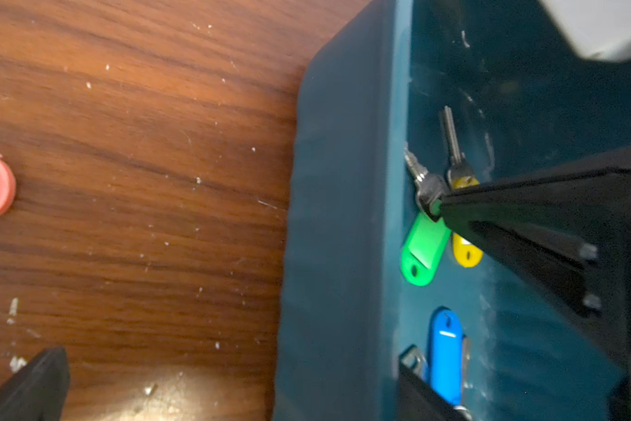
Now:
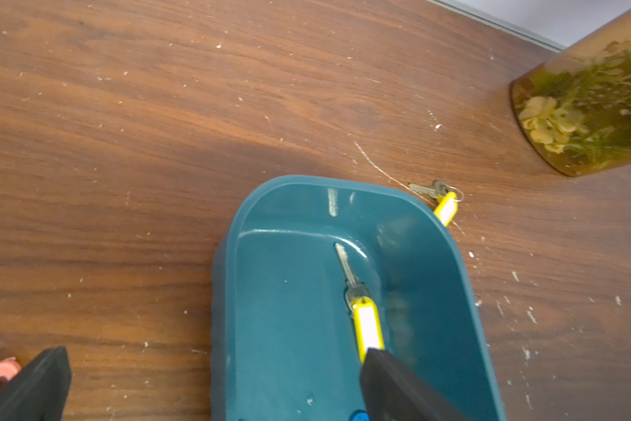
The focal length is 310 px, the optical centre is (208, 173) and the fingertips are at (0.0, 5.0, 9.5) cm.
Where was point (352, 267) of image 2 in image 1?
[458, 137]
